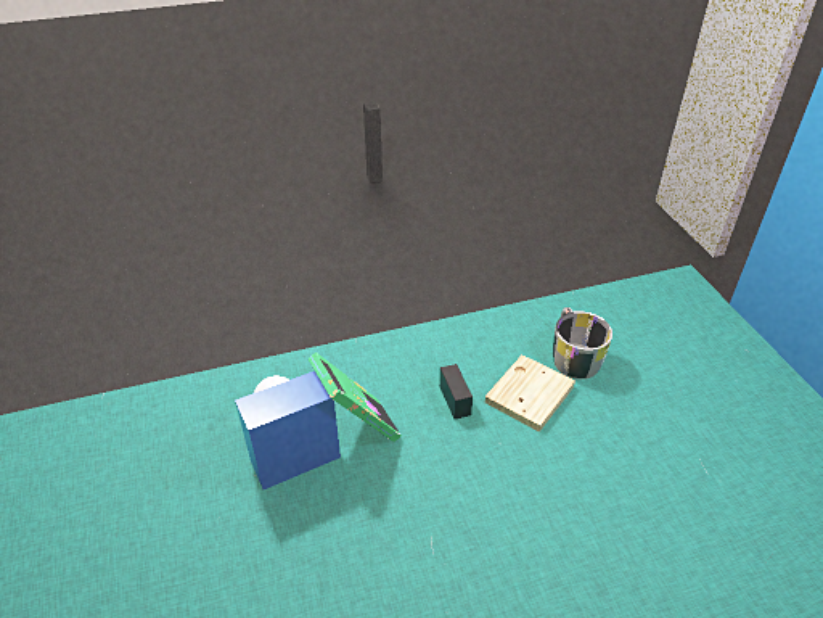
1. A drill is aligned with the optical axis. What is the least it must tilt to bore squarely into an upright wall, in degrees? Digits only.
42
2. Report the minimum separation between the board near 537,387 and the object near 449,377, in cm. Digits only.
2.5
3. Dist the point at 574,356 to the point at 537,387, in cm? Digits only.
6.5
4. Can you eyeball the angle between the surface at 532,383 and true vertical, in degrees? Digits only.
89
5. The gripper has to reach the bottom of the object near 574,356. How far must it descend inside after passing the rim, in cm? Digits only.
5.7
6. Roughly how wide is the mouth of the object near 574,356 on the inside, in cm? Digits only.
7.1
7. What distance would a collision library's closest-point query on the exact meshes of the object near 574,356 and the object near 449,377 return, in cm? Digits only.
14.2
